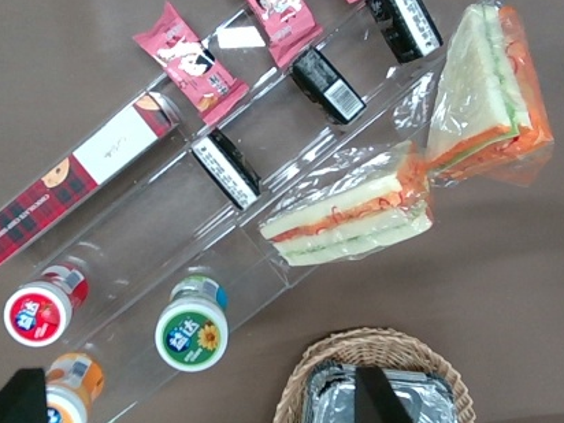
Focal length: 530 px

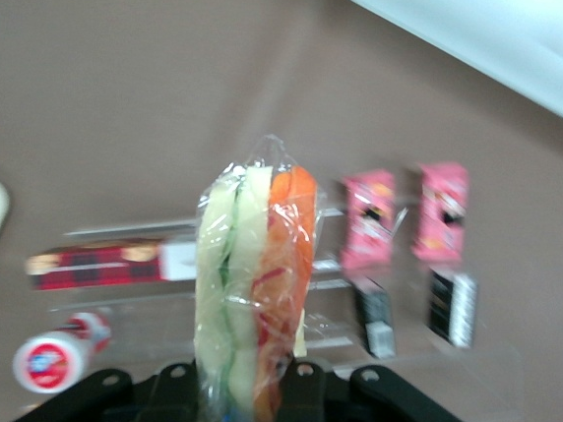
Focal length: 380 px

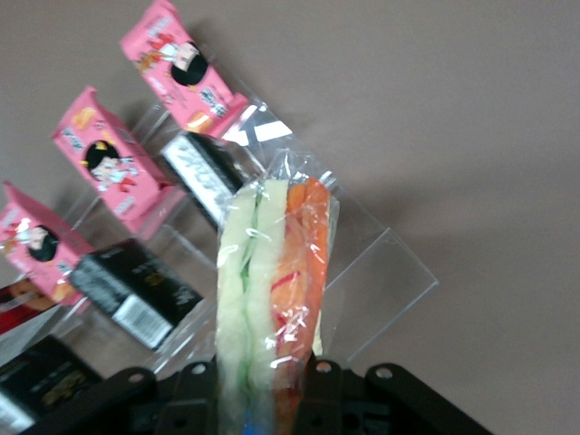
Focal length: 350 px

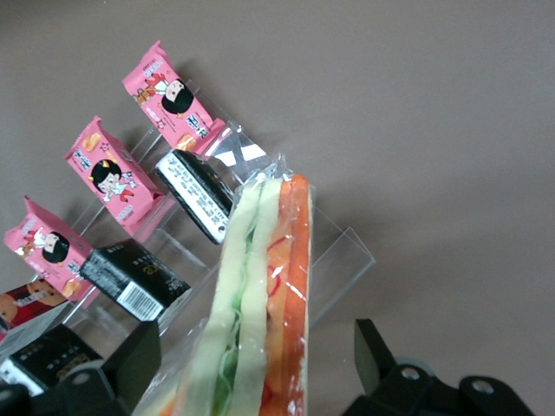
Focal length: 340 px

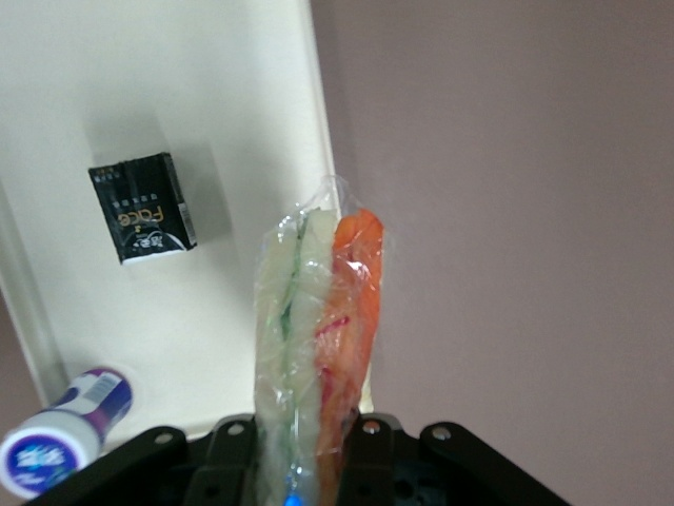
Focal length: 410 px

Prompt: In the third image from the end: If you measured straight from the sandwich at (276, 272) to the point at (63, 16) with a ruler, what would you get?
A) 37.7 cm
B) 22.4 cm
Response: A) 37.7 cm

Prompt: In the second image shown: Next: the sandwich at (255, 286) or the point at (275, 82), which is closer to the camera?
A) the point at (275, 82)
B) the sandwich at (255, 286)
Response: B) the sandwich at (255, 286)

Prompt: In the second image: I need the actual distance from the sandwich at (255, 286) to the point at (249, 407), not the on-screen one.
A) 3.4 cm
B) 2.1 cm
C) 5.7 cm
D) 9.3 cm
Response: A) 3.4 cm

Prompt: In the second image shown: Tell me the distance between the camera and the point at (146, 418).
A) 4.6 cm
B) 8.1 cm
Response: B) 8.1 cm

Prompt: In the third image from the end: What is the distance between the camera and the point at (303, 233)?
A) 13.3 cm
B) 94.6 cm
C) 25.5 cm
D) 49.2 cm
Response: A) 13.3 cm

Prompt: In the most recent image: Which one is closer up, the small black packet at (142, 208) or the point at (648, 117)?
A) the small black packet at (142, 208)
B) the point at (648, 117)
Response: A) the small black packet at (142, 208)

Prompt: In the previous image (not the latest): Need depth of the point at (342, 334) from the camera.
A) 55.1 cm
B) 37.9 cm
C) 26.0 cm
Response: B) 37.9 cm

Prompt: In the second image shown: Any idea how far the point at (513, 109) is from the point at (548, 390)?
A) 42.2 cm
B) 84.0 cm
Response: A) 42.2 cm

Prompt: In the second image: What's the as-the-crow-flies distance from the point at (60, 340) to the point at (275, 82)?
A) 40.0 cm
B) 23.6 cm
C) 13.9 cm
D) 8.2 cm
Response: A) 40.0 cm

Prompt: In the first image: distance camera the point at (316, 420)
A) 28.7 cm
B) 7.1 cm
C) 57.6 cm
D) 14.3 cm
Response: C) 57.6 cm

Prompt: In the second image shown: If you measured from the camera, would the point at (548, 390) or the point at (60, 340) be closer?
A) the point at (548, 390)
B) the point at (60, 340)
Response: B) the point at (60, 340)

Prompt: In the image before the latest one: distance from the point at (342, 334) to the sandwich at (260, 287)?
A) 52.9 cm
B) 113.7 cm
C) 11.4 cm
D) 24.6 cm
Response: D) 24.6 cm

